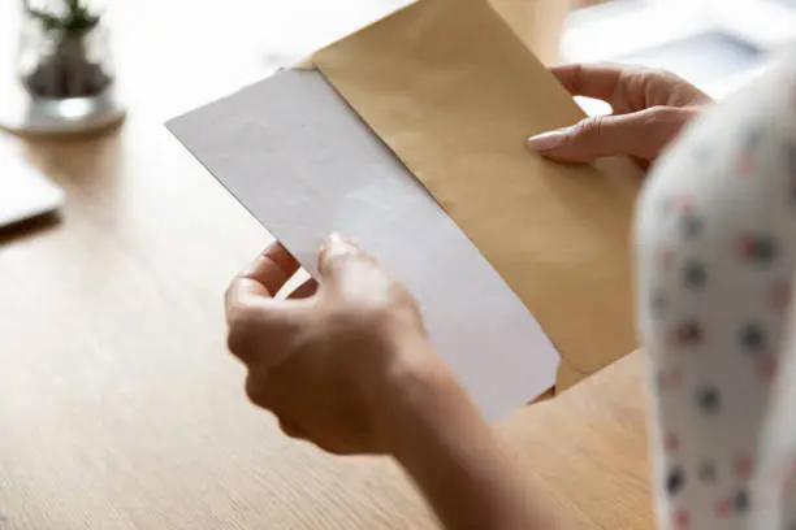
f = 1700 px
Query: Guess how far the white card located at (375, 211) is from the lens.
A. 76.8 cm B. 152.6 cm C. 302.9 cm
Result: A. 76.8 cm
